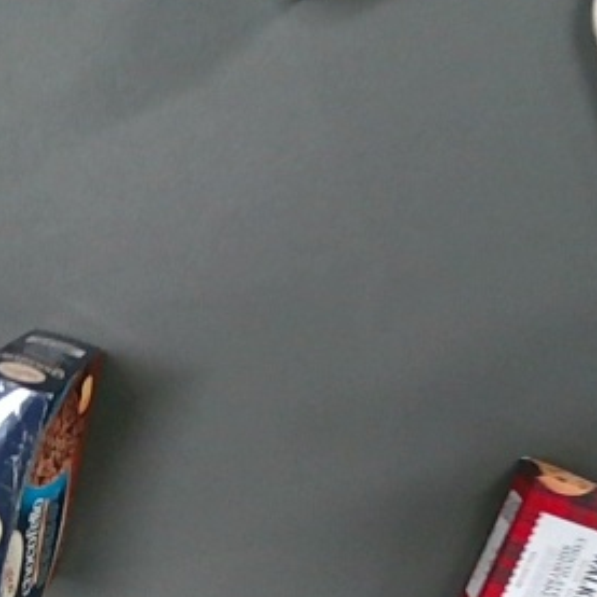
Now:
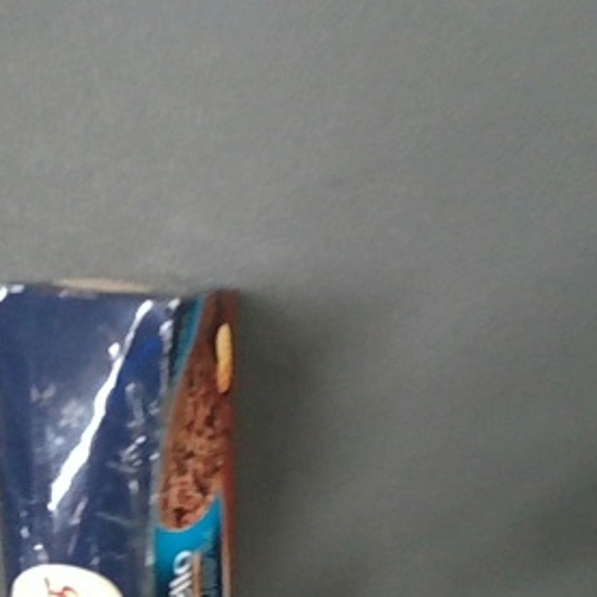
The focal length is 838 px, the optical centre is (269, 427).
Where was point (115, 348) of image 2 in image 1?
[19, 410]
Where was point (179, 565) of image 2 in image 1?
[36, 505]
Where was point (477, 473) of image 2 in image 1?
[223, 484]
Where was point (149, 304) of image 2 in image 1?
[41, 393]
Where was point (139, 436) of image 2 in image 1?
[22, 452]
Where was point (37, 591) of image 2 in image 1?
out of view
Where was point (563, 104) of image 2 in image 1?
[308, 291]
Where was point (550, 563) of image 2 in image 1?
[255, 543]
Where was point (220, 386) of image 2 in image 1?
[80, 410]
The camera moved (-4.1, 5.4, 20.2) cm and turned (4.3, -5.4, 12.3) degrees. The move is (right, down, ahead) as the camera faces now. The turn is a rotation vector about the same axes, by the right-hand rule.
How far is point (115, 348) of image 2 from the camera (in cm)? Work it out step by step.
In image 1: (19, 410)
Lens distortion: small
Corrected for the turn = (19, 410) rotated by (-4.3, 5.4, -12.3) degrees = (110, 516)
Shift in y = 516 - 348 = 168 px
Pixels from centre = 516 - 427 = 89 px
Depth = (focal length · move down - pixels from centre · move ahead) / shift = (838 · 5.4 - 89 · 20.2) / 168 = (4525.2 - 1797.8) / 168 = 2727.4 / 168 = 16.2 cm
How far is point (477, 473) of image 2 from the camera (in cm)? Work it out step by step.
In image 1: (223, 484)
Lens distortion: small
Corrected for the turn = (223, 484) rotated by (-4.3, 5.4, -12.3) degrees = (322, 547)
Shift in x = 322 - 477 = -155 px
Pixels from centre = 322 - 269 = 53 px
Depth = (focal length · move right - pixels from centre · move ahead) / shift = (838 · (-4.1) - 53 · 20.2) / (-155) = (-3435.8 - 1070.6) / (-155) = -4506.4 / (-155) = 29.1 cm
